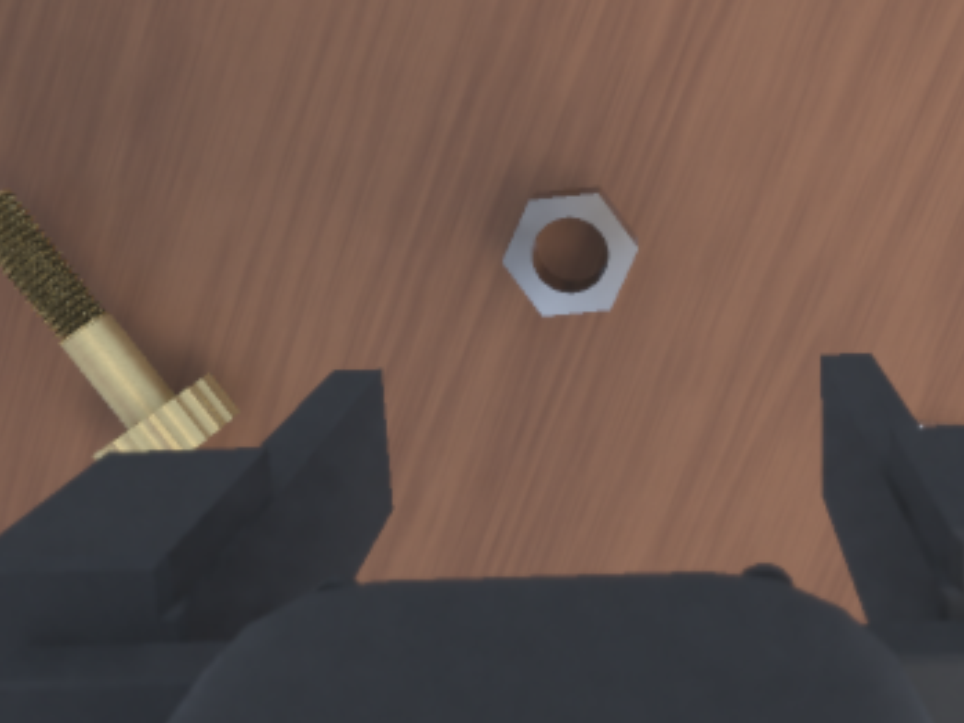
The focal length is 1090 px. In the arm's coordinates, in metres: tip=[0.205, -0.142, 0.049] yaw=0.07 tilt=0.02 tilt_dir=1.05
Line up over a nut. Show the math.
Nut: pixel (548, 282)
Going straight down, the gripper lands at: (617, 300)
Error right in the image ≈ -0.016 m
Error up in the image ≈ 0.007 m
Image right, in the arm's axes = (cos(yaw), sin(yaw)) = (cos(0.07), sin(0.07)) = (0.998, 0.070)
Image up, in the arm's axes = (-sin(yaw), cos(yaw)) = (-0.070, 0.998)
Move = error right · image right + error up · image up = -0.016 · (0.998, 0.070) + 0.007 · (-0.070, 0.998) = (-0.016, 0.006) m
New position = tip + move = (0.205, -0.142) + (-0.016, 0.006) = (0.189, -0.136) m
Distance to move = √((-0.016)² + 0.006²) = 0.017 m
Lined up before moving (within 0.02 m)? 0.017 < 0.02, so yes
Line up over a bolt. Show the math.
Bolt: pixel (95, 335)
Going straight down, the gripper lands at: (617, 300)
Error right in the image ≈ -0.111 m
Error up in the image ≈ 0.001 m
Image right, in the arm's axes = (cos(yaw), sin(yaw)) = (cos(0.07), sin(0.07)) = (0.998, 0.070)
Image up, in the arm's axes = (-sin(yaw), cos(yaw)) = (-0.070, 0.998)
Move = error right · image right + error up · image up = -0.111 · (0.998, 0.070) + 0.001 · (-0.070, 0.998) = (-0.111, -0.007) m
New position = tip + move = (0.205, -0.142) + (-0.111, -0.007) = (0.094, -0.149) m
Distance to move = √((-0.111)² + (-0.007)²) = 0.111 m
Lined up before moving (within 0.02 m)? 0.111 ≥ 0.02, so no
